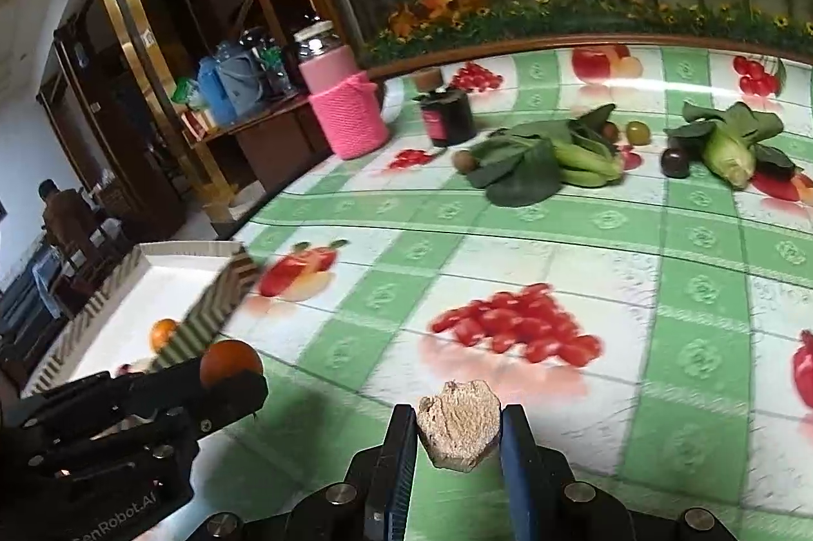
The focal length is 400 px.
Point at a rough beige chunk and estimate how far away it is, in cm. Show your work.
Location: (459, 433)
Opposite edges: (454, 381), (467, 472)
Apparent span = sqrt((467 - 454)^2 + (472 - 381)^2) = 92 px
Physical span: about 2.8 cm
Distance = focal length * physical span / apparent span = 400 * 2.8 / 92 = 12.2 cm
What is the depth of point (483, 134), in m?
0.424
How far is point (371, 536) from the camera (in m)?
0.070
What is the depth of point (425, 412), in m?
0.115
